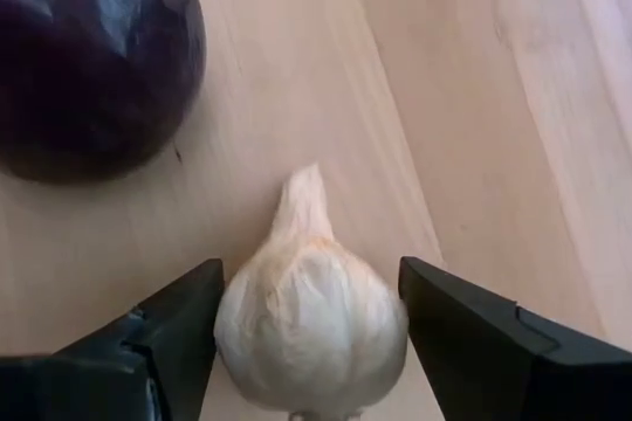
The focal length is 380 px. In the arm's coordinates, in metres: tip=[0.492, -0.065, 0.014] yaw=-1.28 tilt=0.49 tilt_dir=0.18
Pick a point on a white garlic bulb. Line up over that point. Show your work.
White garlic bulb: at (309, 315)
Going straight down, the gripper lands at: (312, 277)
Offset right in the picture ≈ -0.004 m
Offset up in the picture ≈ -0.007 m
Picture right, in the arm's axes = (cos(yaw), sin(yaw)) = (cos(-1.28), sin(-1.28)) = (0.287, -0.958)
Picture up, in the arm's axes = (-sin(yaw), cos(yaw)) = (0.958, 0.287)
Move = offset right · picture right + offset up · picture up = -0.004 · (0.287, -0.958) + (-0.007) · (0.958, 0.287) = (-0.008, 0.002) m
Target = tip + move = (0.492, -0.065) + (-0.008, 0.002) = (0.484, -0.063) m
Distance to move = √((-0.008)² + 0.002²) = 0.008 m
Lined up before moving (within 0.02 m)? 0.008 < 0.02, so yes
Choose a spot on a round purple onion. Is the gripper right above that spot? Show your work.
Round purple onion: at (49, 76)
Going straight down, the gripper lands at: (312, 277)
Offset right in the picture ≈ -0.056 m
Offset up in the picture ≈ 0.039 m
Picture right, in the arm's axes = (cos(yaw), sin(yaw)) = (cos(-1.28), sin(-1.28)) = (0.287, -0.958)
Picture up, in the arm's axes = (-sin(yaw), cos(yaw)) = (0.958, 0.287)
Move = offset right · picture right + offset up · picture up = -0.056 · (0.287, -0.958) + 0.039 · (0.958, 0.287) = (0.021, 0.065) m
Target = tip + move = (0.492, -0.065) + (0.021, 0.065) = (0.513, 0.000) m
Distance to move = √(0.021² + 0.065²) = 0.068 m
Lined up (within 0.02 m)? 0.068 ≥ 0.02, so no
